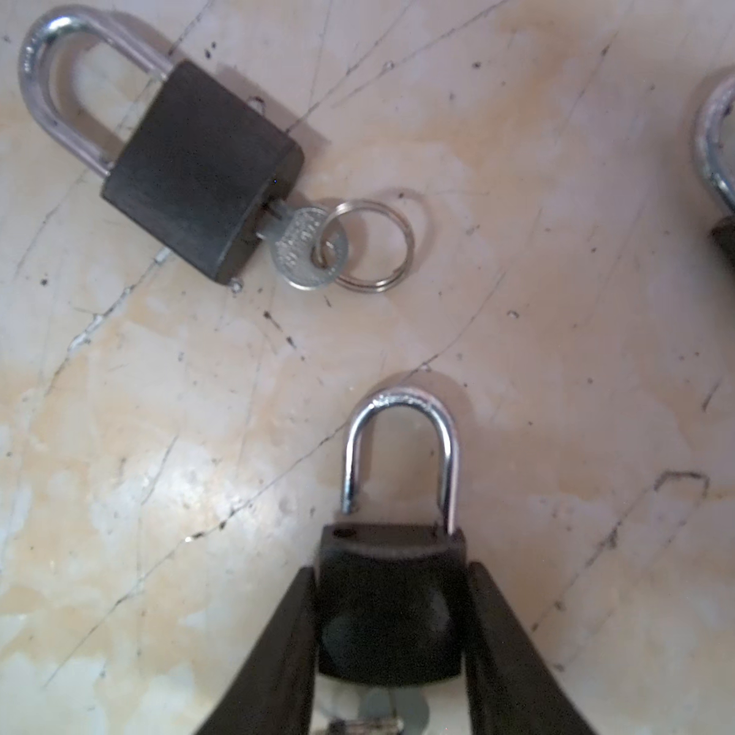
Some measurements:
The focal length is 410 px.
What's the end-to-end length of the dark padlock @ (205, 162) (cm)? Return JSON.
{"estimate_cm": 6.3}
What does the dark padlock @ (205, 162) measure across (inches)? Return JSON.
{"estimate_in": 1.2}
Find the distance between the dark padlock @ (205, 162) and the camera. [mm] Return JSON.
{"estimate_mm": 80}
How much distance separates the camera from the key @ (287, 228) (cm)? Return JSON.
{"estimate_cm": 8.7}
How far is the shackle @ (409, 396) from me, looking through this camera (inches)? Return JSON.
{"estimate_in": 3.7}
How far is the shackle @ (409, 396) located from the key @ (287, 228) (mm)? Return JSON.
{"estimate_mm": 44}
